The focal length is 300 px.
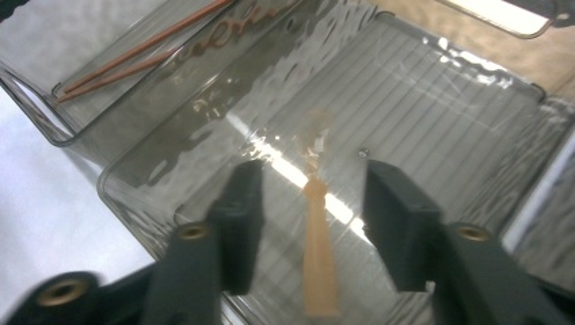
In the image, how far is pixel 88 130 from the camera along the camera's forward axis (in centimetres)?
15.9

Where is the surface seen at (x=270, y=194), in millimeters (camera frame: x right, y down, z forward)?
(-12, 23, 210)

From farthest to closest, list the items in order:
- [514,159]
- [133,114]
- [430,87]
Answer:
[430,87], [514,159], [133,114]

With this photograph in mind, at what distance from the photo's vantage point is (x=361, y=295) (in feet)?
0.585

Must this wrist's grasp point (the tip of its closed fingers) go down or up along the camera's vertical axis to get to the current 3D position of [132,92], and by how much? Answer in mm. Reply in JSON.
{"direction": "up", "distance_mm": 46}

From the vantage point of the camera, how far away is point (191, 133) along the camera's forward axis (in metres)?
0.179

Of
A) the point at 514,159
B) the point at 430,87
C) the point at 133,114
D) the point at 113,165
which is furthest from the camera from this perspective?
the point at 430,87

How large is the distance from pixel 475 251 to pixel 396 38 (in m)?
0.234

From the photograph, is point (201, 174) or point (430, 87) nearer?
point (201, 174)

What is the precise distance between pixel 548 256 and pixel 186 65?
0.728 feet

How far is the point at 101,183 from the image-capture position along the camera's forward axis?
0.468 ft

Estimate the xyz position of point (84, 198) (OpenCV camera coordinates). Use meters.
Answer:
(-0.157, 0.028, 0.226)

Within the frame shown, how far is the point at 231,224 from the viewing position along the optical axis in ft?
0.235

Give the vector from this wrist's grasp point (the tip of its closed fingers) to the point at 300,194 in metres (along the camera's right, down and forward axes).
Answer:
(0.000, 0.016, 0.095)

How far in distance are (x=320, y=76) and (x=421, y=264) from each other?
0.650 feet

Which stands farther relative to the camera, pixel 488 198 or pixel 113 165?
pixel 488 198

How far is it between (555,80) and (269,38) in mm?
206

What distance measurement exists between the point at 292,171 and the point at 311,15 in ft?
0.375

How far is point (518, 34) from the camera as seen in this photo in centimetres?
20.5

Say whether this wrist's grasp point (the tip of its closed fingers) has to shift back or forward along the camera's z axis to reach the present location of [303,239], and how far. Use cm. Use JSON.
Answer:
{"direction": "forward", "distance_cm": 8.3}

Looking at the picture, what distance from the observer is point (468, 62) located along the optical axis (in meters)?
0.234

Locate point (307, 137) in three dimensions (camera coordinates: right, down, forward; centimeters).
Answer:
(1.5, -1.9, 22.4)

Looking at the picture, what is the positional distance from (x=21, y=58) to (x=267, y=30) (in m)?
0.208

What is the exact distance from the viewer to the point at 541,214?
182 mm

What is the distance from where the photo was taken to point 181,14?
296 millimetres

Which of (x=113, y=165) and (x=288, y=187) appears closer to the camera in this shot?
(x=113, y=165)

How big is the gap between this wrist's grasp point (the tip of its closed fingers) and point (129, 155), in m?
0.097
